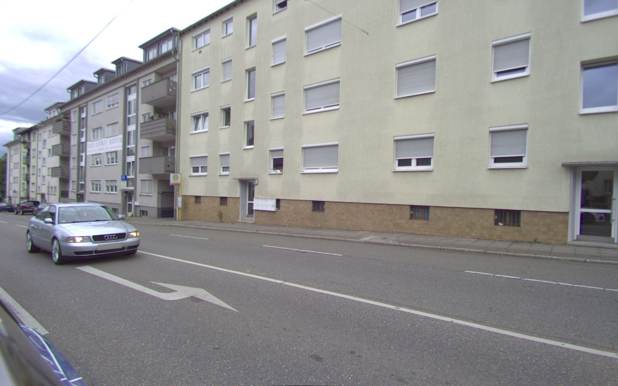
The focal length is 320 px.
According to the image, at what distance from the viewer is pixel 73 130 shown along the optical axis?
39.3 m

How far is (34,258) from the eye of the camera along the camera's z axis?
26.4 feet

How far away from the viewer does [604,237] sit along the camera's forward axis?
944cm

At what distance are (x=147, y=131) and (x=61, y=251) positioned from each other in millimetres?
19568

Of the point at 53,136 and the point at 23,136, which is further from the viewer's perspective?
the point at 23,136

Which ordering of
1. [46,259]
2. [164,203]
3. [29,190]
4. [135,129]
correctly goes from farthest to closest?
[29,190] → [135,129] → [164,203] → [46,259]

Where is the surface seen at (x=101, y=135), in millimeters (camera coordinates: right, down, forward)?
(-21075, -5696, 33362)

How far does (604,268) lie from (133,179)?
33.0 meters

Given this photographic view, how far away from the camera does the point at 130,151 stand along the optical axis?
30009 mm

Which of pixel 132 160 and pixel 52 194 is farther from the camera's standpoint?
pixel 52 194

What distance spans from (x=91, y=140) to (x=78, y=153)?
4.12 m

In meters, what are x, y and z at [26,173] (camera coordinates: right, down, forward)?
(-47.24, -3.08, 54.55)

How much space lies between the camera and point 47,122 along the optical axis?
45.3 m

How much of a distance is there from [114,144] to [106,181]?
3905 mm

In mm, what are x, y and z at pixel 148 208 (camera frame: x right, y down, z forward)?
(-12908, 1353, 26637)

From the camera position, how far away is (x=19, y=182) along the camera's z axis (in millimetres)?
57599

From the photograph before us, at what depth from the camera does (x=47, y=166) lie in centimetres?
4611

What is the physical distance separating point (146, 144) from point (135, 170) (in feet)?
9.25

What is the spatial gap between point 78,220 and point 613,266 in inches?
505

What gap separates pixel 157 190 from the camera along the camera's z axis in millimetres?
25783

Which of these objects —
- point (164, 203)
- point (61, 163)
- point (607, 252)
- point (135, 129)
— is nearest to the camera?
point (607, 252)

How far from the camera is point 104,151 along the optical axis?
32865mm

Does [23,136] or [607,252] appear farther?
[23,136]
